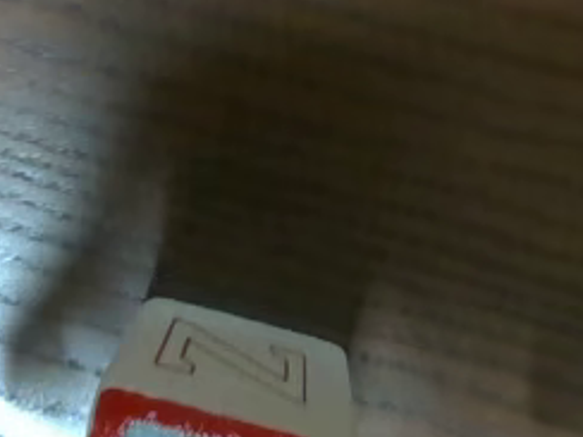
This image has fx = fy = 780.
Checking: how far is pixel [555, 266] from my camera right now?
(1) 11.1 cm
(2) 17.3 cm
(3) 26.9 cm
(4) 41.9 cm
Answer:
1
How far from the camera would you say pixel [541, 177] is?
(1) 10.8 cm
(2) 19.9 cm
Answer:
1
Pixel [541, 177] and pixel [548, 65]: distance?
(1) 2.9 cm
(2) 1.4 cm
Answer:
2
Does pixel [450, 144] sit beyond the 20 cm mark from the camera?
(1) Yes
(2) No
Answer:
2
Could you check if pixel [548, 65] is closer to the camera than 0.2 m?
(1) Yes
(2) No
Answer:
1
